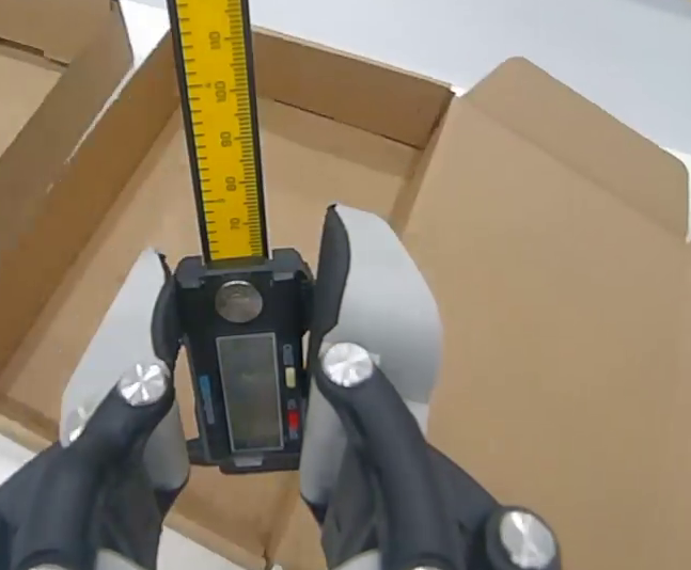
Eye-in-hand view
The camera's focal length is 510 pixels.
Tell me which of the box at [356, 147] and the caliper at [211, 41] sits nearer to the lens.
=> Should be the caliper.
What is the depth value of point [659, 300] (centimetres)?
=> Depth: 38 centimetres.
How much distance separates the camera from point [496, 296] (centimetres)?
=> 32 centimetres or so.
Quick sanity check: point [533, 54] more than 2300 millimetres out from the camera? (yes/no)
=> no
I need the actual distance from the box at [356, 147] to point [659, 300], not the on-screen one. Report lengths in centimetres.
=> Close to 23 centimetres.
